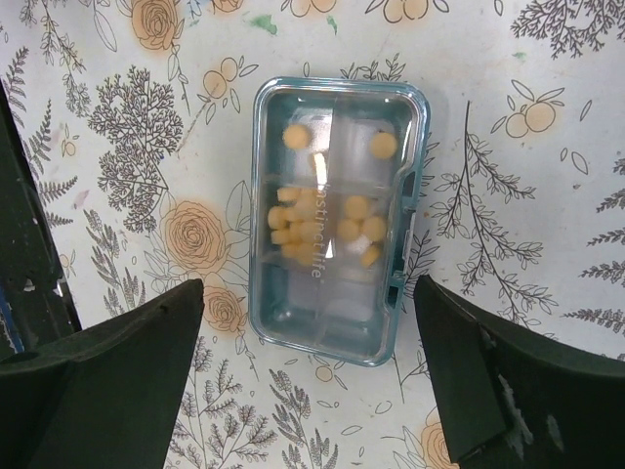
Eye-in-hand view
Q: i need the depth for the point at <446, 324>
[mm] Number only.
A: 116
Q: i need the depth for the point at <64, 265>
[mm] Number only.
A: 241
Q: i need the depth for the point at <449, 166>
[mm] Number only.
A: 151
Q: i need the depth for the point at <227, 335>
[mm] Number only.
A: 213
Q: i need the depth for the point at <252, 369>
[mm] Number only.
A: 213
Q: i need the depth for the point at <272, 305>
[mm] Number only.
A: 181
Q: If you stretched a string from the point at <449, 166> straight to the point at <252, 369>, how long would it be in mm? Number only.
A: 148
Q: Q: distance between the point at <446, 324> and the point at <227, 335> in mm? Number only.
A: 134
